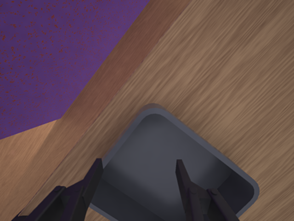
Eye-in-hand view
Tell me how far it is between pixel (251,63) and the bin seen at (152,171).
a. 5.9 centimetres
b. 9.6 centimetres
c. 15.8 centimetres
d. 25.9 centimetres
d
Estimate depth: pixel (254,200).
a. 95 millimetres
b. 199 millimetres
b
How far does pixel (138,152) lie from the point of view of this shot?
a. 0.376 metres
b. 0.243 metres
b
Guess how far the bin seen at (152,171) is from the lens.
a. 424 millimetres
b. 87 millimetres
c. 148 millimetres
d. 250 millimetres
d
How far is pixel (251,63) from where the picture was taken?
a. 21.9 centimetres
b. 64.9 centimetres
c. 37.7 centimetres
a
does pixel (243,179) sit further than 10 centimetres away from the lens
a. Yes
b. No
a
